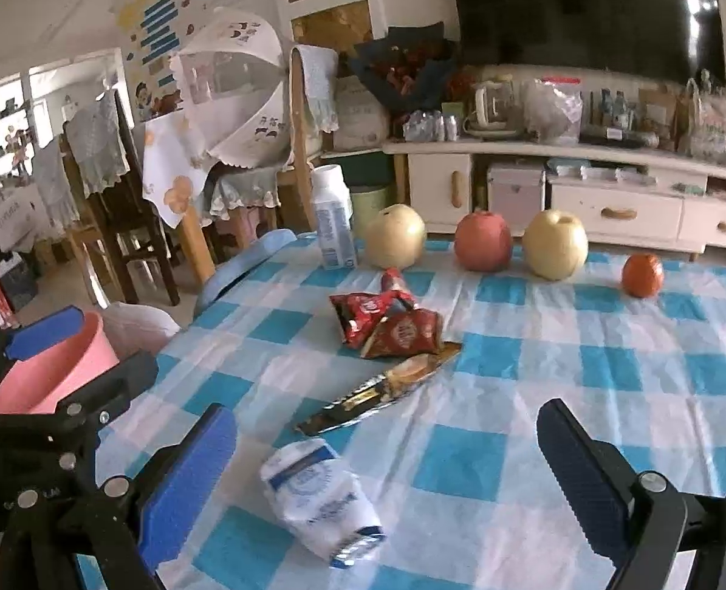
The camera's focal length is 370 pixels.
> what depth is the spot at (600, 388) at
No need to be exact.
about 10 inches
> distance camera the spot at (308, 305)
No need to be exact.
about 17 inches
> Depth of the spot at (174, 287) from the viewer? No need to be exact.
about 58 inches
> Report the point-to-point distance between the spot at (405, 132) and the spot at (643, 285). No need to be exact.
about 45 inches
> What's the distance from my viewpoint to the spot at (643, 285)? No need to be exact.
about 13 inches
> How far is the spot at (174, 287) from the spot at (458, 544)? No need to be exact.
about 62 inches
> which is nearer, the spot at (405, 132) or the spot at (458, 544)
the spot at (458, 544)
